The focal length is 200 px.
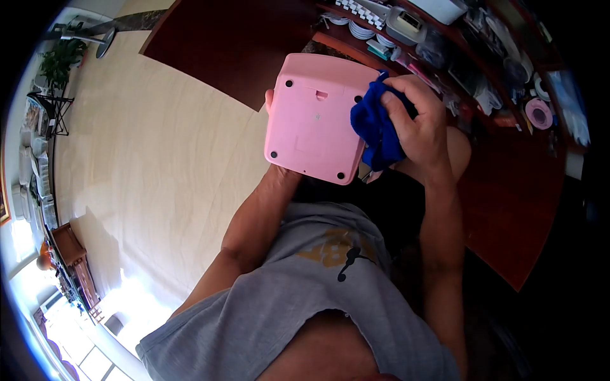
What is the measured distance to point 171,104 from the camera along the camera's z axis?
83.6 cm

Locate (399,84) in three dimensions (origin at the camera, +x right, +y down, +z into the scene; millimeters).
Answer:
(120, -133, 181)

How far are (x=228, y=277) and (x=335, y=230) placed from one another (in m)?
0.208

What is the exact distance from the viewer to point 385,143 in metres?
0.223

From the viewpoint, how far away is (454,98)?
21.85 inches

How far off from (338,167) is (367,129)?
0.071 m

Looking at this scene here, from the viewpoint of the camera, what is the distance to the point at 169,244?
104.9 centimetres

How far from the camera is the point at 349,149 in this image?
25.1 cm

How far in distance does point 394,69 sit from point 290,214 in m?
0.745

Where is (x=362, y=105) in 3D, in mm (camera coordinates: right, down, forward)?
(76, -108, 203)

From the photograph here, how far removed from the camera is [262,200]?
1.090ft

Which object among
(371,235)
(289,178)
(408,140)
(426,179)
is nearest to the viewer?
(408,140)

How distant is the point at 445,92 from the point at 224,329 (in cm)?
98.5

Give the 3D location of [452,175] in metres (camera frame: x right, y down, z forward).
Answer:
(0.218, -0.030, 0.213)

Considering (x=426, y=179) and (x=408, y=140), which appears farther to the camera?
(x=426, y=179)

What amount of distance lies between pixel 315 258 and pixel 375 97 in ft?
0.848

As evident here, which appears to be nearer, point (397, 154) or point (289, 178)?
point (397, 154)

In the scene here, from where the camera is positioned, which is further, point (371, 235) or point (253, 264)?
point (371, 235)

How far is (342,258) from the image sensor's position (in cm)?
30.3

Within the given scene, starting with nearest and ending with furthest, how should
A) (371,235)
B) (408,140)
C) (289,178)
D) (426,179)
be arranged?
1. (408,140)
2. (426,179)
3. (289,178)
4. (371,235)

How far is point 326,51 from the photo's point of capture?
27.72 inches

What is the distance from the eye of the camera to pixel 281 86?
23.7cm

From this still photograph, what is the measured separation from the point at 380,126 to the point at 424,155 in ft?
0.211
